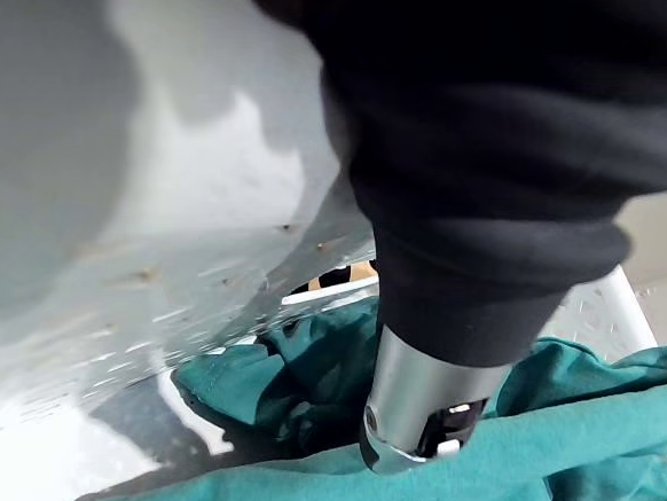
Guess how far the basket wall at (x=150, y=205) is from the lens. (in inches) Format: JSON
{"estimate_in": 2}

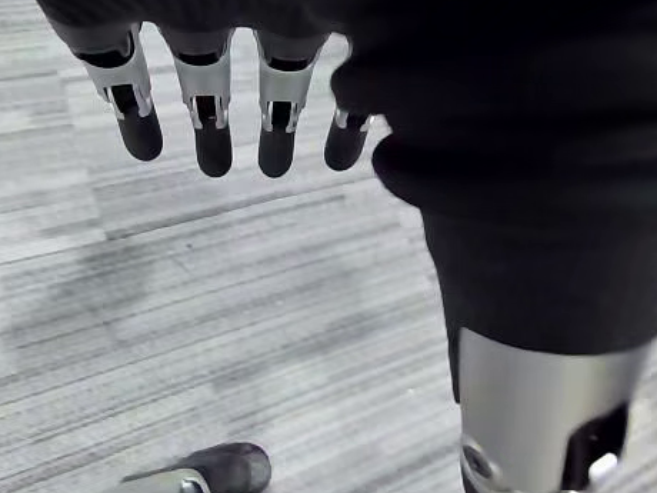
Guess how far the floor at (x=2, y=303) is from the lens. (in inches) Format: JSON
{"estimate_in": 21}

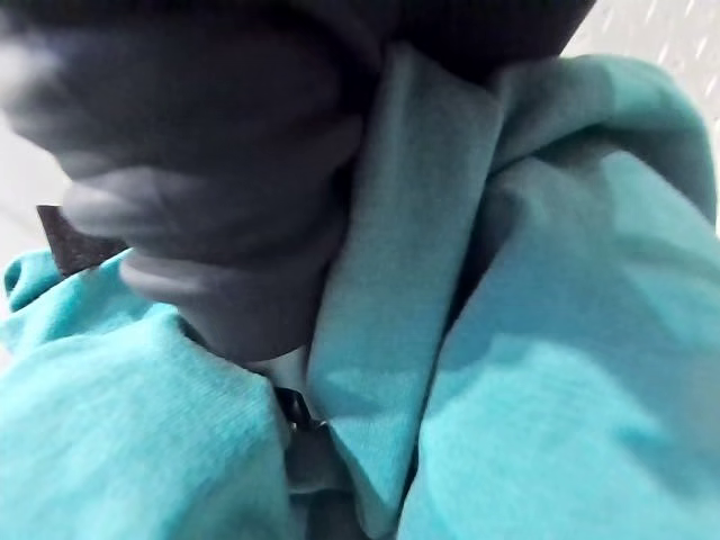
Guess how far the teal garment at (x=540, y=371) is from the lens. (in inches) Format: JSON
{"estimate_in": 2}

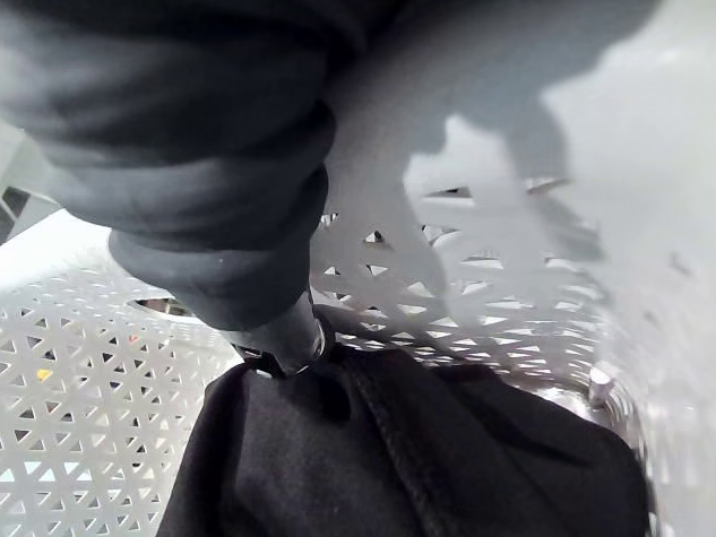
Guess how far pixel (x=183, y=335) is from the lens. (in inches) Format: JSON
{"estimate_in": 8}

